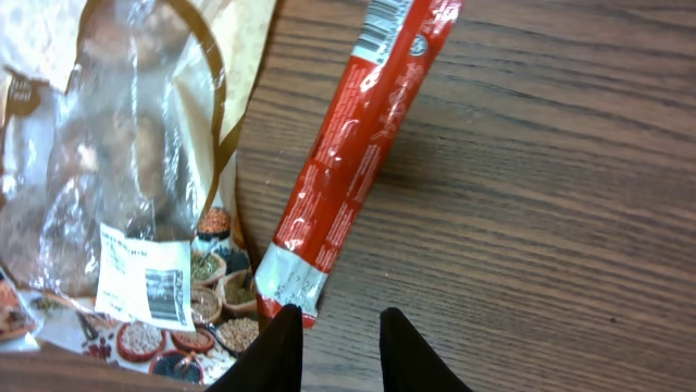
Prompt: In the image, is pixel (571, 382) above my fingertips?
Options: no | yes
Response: no

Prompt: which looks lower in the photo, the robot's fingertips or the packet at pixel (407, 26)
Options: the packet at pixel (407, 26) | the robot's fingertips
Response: the robot's fingertips

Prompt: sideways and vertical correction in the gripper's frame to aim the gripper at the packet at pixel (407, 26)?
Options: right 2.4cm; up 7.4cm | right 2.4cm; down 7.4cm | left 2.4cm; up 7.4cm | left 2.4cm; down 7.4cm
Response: right 2.4cm; up 7.4cm

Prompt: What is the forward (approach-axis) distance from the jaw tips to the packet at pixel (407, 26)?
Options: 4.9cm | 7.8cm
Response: 7.8cm

